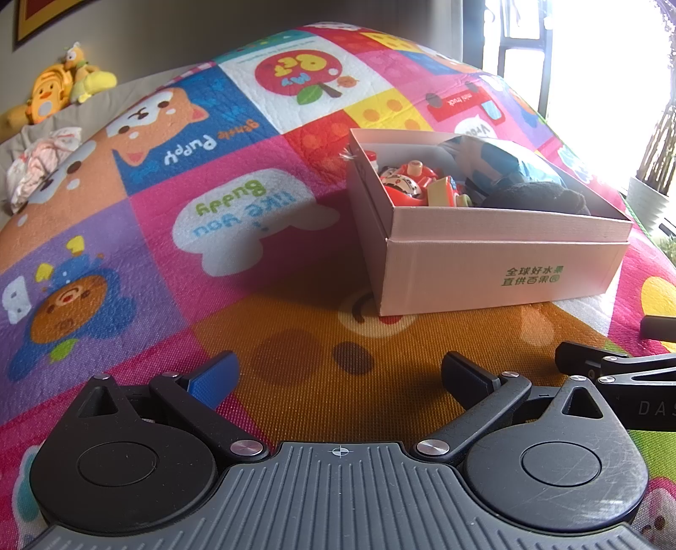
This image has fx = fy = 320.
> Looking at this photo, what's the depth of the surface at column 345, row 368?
15.4 centimeters
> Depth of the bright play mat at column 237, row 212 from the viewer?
28.9 centimeters
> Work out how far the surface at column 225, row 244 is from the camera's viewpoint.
24.8 centimeters
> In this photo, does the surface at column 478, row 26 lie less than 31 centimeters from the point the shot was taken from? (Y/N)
N
